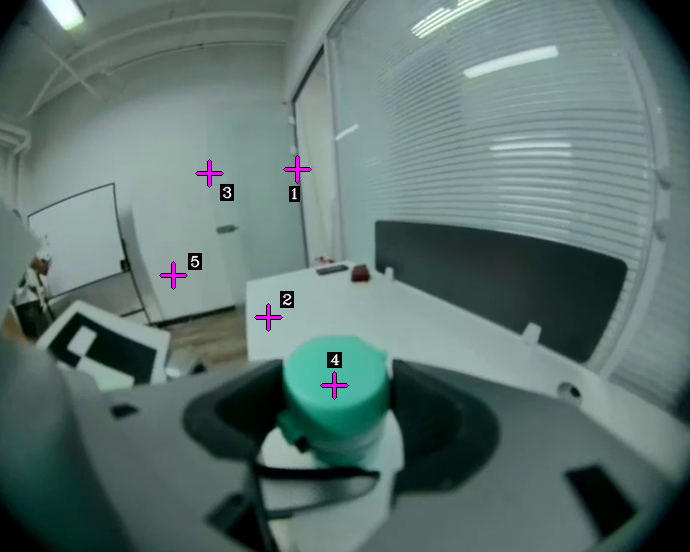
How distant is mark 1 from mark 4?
2.2 metres
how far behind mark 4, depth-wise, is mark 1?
1.7 metres
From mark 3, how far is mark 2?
1.8 metres
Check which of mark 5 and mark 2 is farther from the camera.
mark 5
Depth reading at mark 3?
1.4 metres
